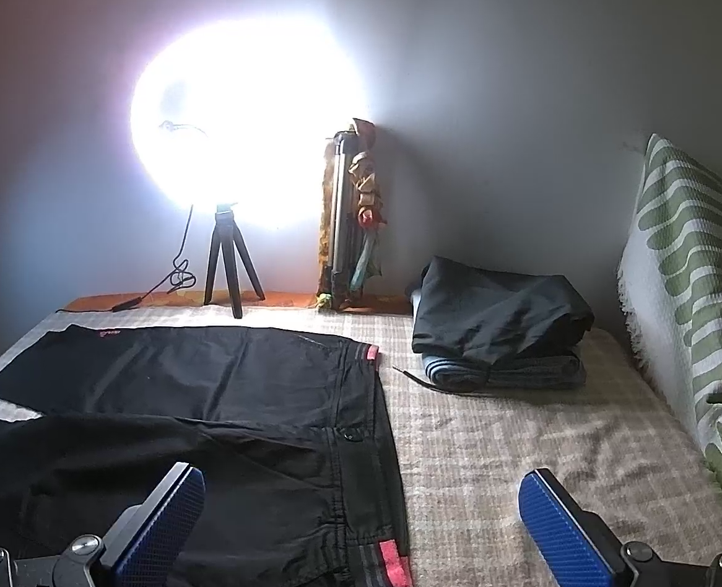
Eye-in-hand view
> Camera distance of the spot at pixel (426, 501)?
31.5 cm.
> Tell me the distance from the camera to the waistband at (386, 483).
33.1 cm.
> What's the distance to the spot at pixel (67, 310) from the camera position?
70.4 cm.
